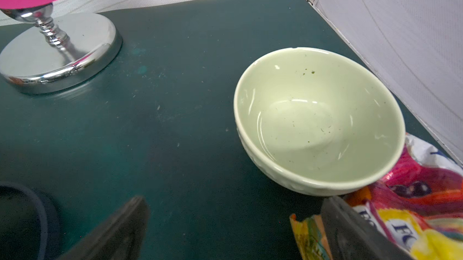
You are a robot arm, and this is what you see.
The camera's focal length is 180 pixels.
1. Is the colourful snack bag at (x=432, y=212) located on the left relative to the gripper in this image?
No.
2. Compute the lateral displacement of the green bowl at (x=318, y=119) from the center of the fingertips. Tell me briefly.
Estimate: 8.4 cm right.
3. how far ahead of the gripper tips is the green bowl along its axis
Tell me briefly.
About 9.4 cm, forward only.
